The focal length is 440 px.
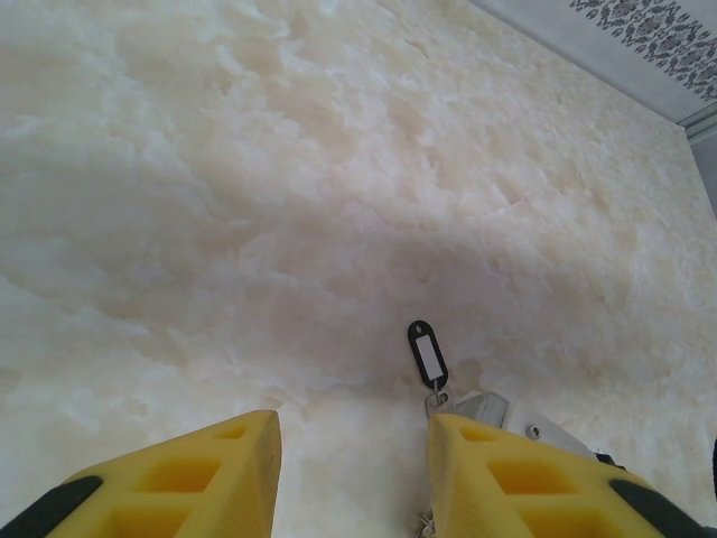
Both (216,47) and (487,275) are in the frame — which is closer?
(216,47)

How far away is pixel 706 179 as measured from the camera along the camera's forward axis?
2.535 feet

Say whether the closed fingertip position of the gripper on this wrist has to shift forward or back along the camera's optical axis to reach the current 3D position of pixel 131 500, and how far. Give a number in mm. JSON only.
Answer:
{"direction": "back", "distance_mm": 34}

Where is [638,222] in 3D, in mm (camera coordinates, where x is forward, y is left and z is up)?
(546, -359, 63)

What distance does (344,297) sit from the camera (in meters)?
0.290

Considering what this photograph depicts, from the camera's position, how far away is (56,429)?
0.191 metres

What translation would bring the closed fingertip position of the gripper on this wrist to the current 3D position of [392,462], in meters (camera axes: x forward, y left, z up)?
(0.175, -0.025, -0.082)

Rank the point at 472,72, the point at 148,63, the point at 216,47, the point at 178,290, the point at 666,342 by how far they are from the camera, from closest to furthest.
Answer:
1. the point at 178,290
2. the point at 148,63
3. the point at 216,47
4. the point at 472,72
5. the point at 666,342

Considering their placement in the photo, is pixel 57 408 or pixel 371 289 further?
pixel 371 289

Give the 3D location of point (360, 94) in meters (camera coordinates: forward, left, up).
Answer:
(0.359, -0.008, 0.145)

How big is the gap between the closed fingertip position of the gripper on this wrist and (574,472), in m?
0.043

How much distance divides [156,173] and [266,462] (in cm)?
21.4

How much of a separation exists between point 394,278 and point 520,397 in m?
0.140

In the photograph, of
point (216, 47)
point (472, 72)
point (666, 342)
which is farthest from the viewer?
point (666, 342)

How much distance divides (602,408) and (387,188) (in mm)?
276

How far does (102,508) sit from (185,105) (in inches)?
10.42

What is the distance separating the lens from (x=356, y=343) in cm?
28.3

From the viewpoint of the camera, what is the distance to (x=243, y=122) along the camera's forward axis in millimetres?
292

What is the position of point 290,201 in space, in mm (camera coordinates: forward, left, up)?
(292, 40, 47)

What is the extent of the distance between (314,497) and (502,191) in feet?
1.028

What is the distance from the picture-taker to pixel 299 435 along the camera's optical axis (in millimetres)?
246

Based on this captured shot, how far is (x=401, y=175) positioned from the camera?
35.4 cm

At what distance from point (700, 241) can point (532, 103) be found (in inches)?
14.03

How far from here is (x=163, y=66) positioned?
275 mm

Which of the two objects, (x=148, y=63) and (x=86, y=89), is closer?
(x=86, y=89)

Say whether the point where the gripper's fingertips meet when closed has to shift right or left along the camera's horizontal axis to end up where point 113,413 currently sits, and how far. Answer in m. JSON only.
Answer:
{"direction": "left", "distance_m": 0.112}

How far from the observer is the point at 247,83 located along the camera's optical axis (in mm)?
304
